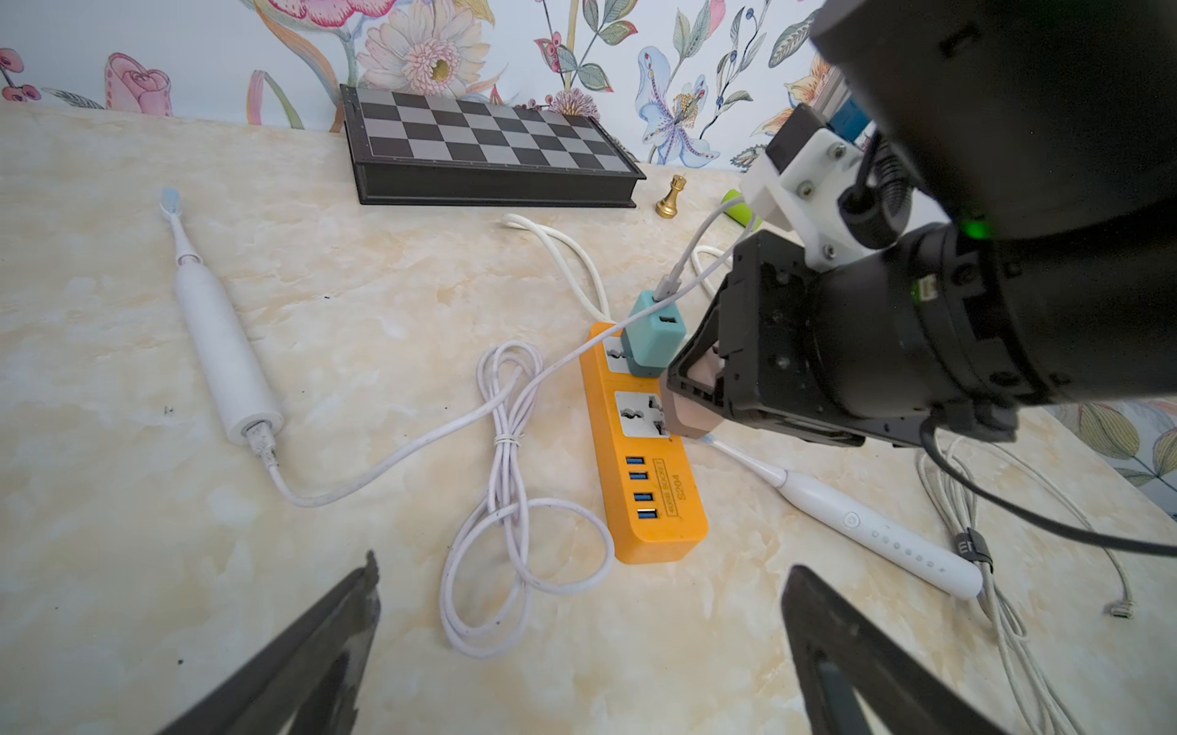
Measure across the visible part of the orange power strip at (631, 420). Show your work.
Actual size ~ 14.4 cm
Opposite edges: (610, 337), (667, 561)
Size in pixels = sqrt((667 - 610)**2 + (561 - 337)**2) = 231 px
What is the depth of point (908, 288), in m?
0.12
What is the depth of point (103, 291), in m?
0.26
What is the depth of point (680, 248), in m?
0.49
